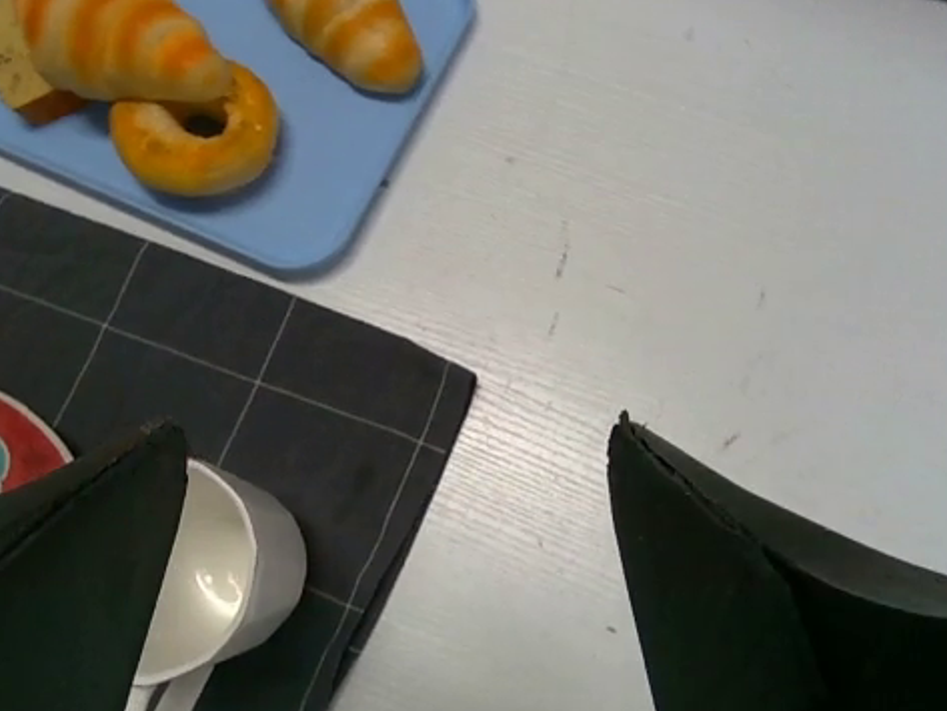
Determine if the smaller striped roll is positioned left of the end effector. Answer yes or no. yes
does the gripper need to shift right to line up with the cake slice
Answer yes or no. no
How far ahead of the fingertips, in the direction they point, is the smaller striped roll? 34.3 cm
